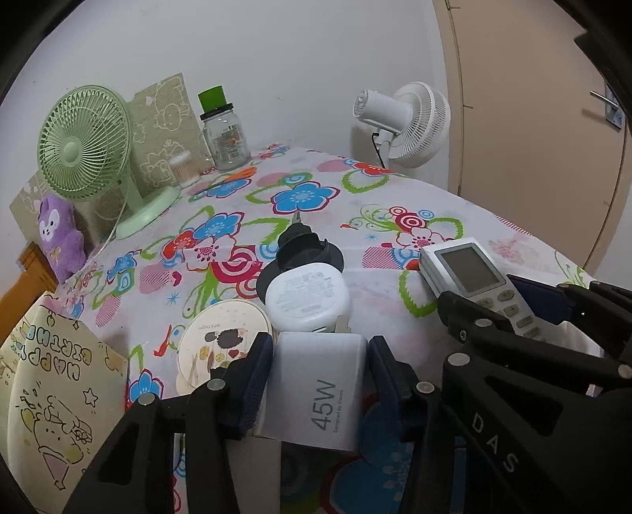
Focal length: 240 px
- i need the depth for the round disc at x=221, y=336
Report lengths in metres.
= 0.15
- The white fan at x=410, y=122 vs the spot at x=384, y=328, which is nearer the lens?
= spot at x=384, y=328
- depth check: the black round cap at x=308, y=252 beyond the jar at x=225, y=134?
= No
